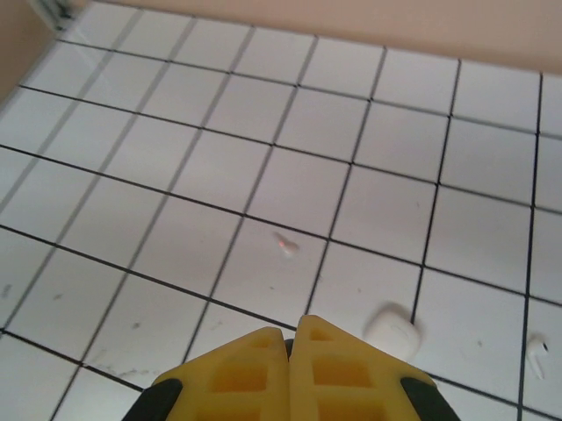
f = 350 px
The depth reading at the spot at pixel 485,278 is 34.4 cm.
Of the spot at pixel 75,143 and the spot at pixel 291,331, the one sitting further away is the spot at pixel 75,143.
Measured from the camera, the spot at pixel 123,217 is 40.9 cm away.
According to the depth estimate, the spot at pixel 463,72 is 45.4 cm from the camera.
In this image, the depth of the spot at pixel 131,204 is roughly 41.5 cm.
